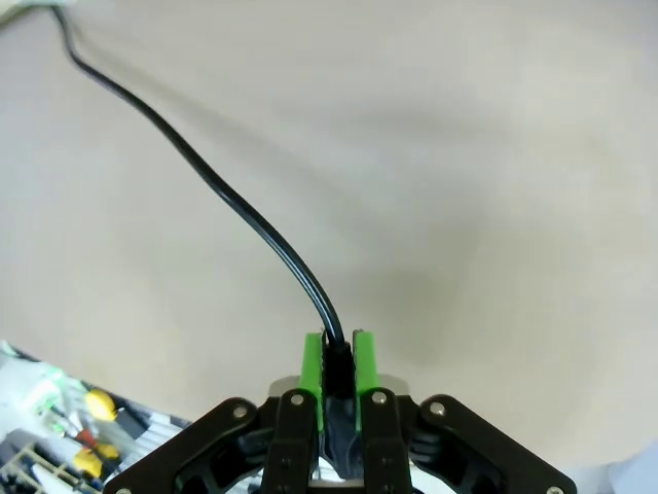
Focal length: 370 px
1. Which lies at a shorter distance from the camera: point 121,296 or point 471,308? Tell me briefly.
Point 471,308.
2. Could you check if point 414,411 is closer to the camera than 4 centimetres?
no
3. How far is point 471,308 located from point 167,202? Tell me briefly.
Around 23 centimetres.
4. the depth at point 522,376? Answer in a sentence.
The depth is 24 centimetres.
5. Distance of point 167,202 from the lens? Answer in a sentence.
It's about 26 centimetres away.
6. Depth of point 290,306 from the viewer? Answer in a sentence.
It's 26 centimetres away.
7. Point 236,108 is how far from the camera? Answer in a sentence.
The camera is 23 centimetres from point 236,108.
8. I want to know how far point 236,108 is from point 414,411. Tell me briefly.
Around 21 centimetres, point to point.
